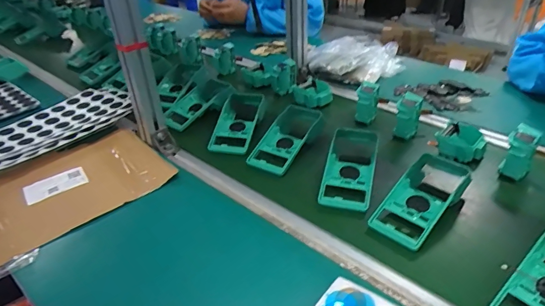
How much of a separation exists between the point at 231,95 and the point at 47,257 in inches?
19.08

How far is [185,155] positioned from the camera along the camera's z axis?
78.9 centimetres

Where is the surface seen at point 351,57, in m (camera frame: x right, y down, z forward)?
(0.206, -0.251, 1.020)

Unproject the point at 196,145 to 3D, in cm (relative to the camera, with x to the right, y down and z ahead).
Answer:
(-16.5, -1.6, 84.2)

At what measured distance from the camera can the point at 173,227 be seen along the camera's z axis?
71.9cm

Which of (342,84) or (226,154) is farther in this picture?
(342,84)

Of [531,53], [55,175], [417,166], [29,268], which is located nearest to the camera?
[29,268]

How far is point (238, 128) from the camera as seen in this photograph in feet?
2.71

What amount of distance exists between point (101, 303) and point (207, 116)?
0.43 metres

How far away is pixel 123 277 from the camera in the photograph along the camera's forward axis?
70.8 cm

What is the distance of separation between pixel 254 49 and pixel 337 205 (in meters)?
0.83

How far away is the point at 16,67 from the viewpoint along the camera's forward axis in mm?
1139

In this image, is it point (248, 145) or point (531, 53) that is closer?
point (248, 145)

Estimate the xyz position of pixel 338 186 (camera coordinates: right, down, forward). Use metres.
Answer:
(0.110, 0.055, 0.645)

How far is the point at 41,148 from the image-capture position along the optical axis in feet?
2.47

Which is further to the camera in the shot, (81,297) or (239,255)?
(239,255)

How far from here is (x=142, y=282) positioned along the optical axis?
729 mm

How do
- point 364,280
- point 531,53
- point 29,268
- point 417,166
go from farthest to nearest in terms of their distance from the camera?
point 531,53
point 417,166
point 29,268
point 364,280

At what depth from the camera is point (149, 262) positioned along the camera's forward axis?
728mm

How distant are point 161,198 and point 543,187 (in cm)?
65.6

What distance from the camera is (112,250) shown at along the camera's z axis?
26.60 inches

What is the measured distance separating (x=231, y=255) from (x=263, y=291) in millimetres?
103

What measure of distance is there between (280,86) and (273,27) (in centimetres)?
62.1
